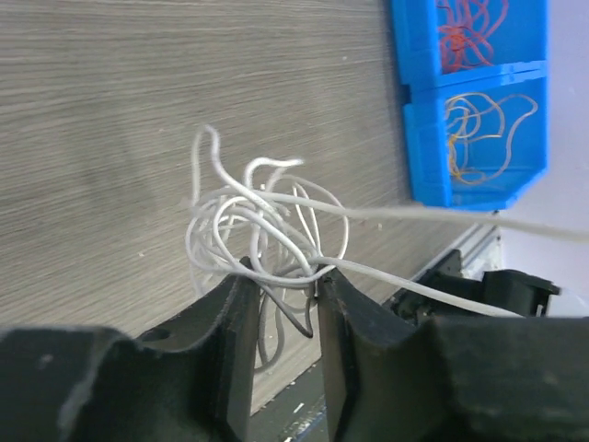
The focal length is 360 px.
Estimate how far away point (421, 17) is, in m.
0.390
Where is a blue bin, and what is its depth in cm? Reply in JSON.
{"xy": [434, 188], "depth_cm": 44.3}
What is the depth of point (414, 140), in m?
0.446
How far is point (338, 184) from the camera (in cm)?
37.8
